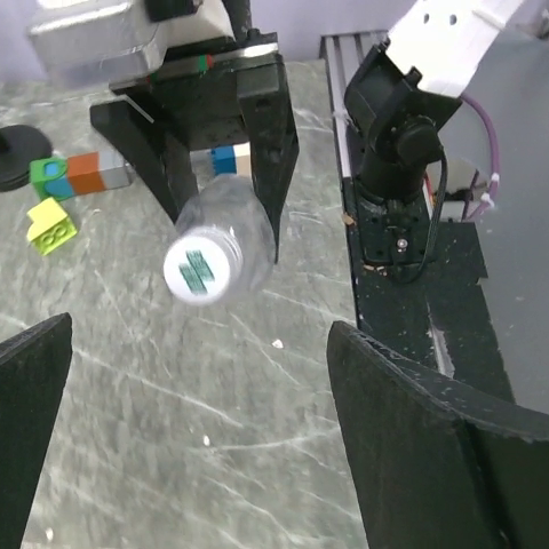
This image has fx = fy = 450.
**Question:** If the picture were mirrored horizontally, on which side of the white cap at <201, 265> would the yellow-green block at <52, 228> show up, left or right?
**Answer:** Right.

**Question:** If things can only be pushed rightward in the camera's view, which of the yellow-green block at <52, 228> or the white cap at <201, 265> should be pushed to widen the gap between them?
**Answer:** The white cap.

**Question:** If a flash went off at the camera, which object would its light reach last, the yellow-green block at <52, 228> or the white cap at <201, 265>?
**Answer:** The yellow-green block.

